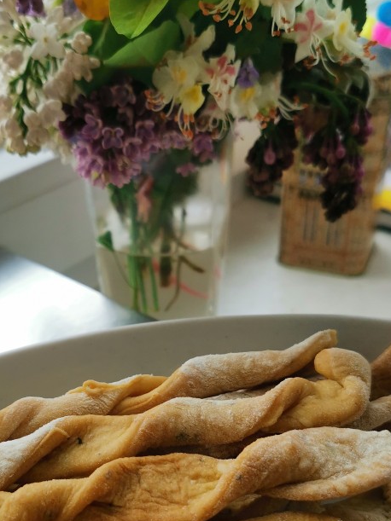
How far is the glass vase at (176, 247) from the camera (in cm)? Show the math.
Opposite edges: (230, 135), (105, 295)
True size ≈ 19.2 cm
Apparent size = √((230 − 105)² + (295 − 135)²) = 203 px
Focal length ≈ 730 px
Depth = focal length × true size / apparent size = 730 × 19.2 / 203 = 69.0 cm
